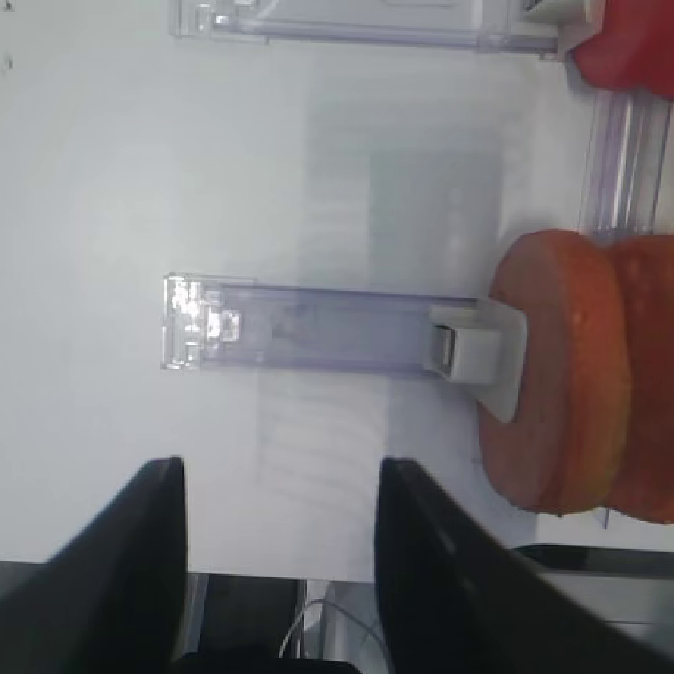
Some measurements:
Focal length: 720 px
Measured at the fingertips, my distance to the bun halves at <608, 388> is 5 inches.
